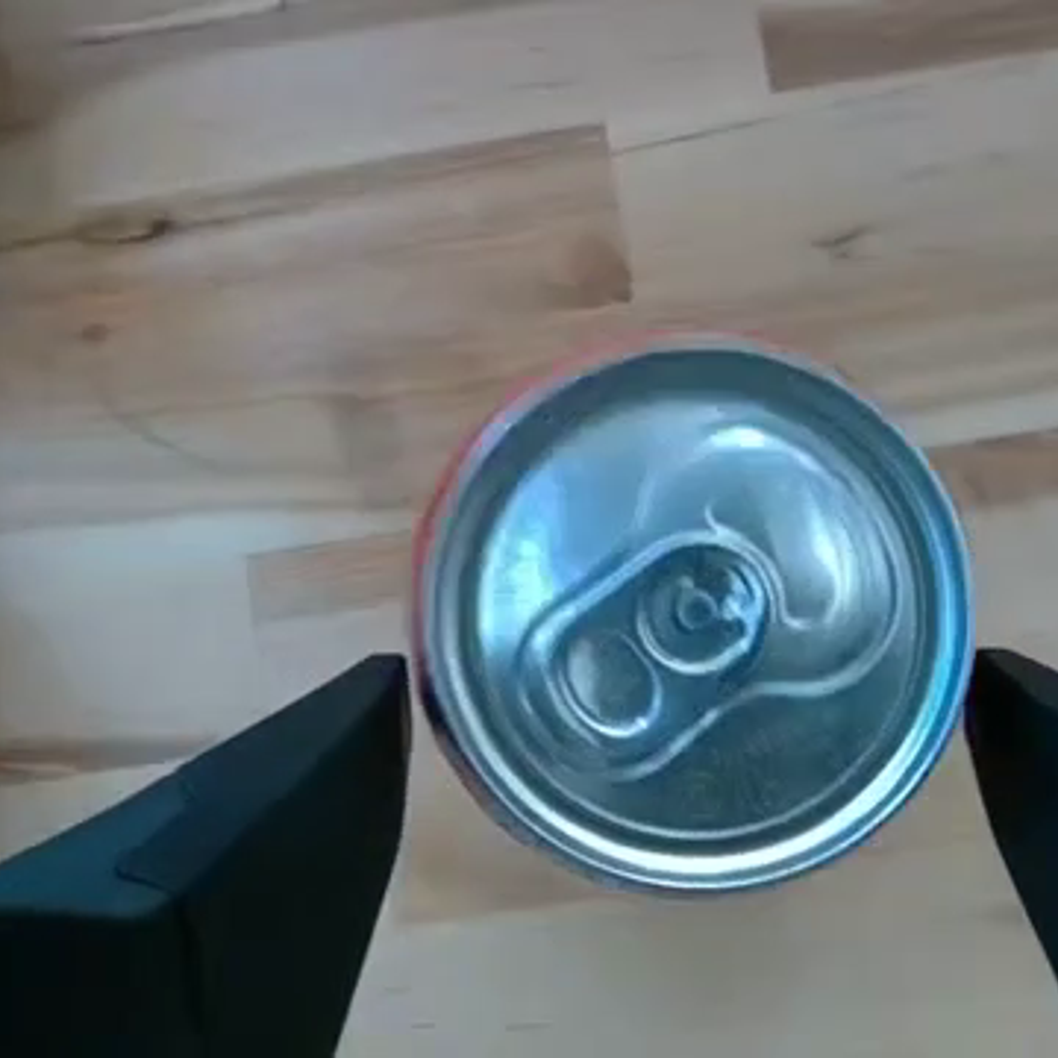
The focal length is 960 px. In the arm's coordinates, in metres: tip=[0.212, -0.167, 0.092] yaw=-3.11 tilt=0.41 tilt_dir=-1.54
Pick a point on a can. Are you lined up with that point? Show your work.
Can: at (695, 612)
Going straight down, the gripper lands at: (694, 702)
Offset right in the image ≈ -0.001 m
Offset up in the image ≈ 0.011 m
Image right, in the arm's axes = (cos(yaw), sin(yaw)) = (cos(-3.11), sin(-3.11)) = (-1.000, -0.032)
Image up, in the arm's axes = (-sin(yaw), cos(yaw)) = (0.032, -1.000)
Move = offset right × image right + offset up × image up = -0.001 × (-1.000, -0.032) + 0.011 × (0.032, -1.000) = (0.001, -0.011) m
Target = tip + move = (0.212, -0.167) + (0.001, -0.011) = (0.213, -0.178) m
Distance to move = √(0.001² + (-0.011)²) = 0.011 m
Lined up (within 0.02 m)? 0.011 < 0.02, so yes
